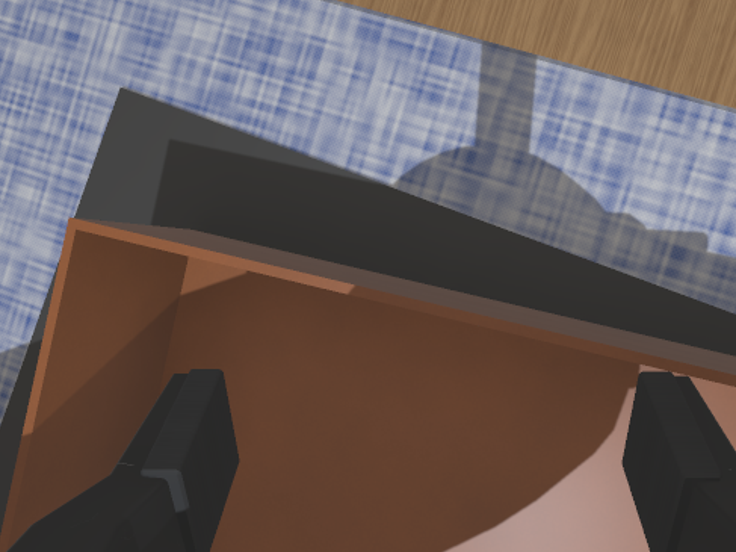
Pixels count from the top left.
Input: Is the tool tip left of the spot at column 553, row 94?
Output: Yes.
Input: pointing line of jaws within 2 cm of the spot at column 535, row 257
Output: No.
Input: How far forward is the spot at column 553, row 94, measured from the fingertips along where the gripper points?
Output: Roughly 104 mm.
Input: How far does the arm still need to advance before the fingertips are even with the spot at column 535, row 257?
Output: It's 78 mm.
